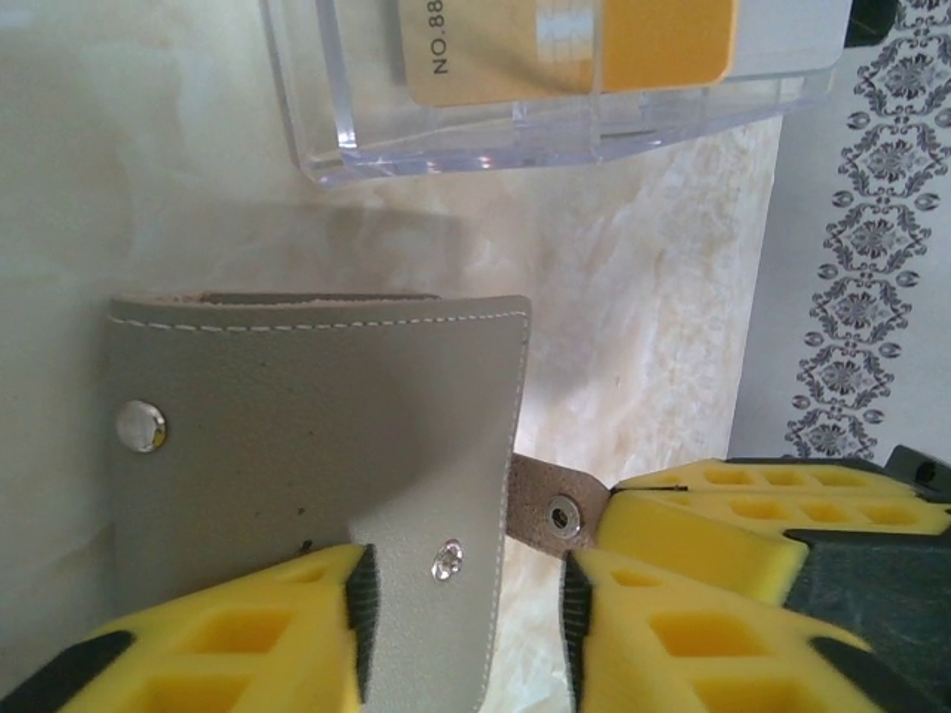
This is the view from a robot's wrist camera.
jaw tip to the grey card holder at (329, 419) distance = 3 centimeters
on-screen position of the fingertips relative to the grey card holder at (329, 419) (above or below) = below
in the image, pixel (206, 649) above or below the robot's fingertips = below
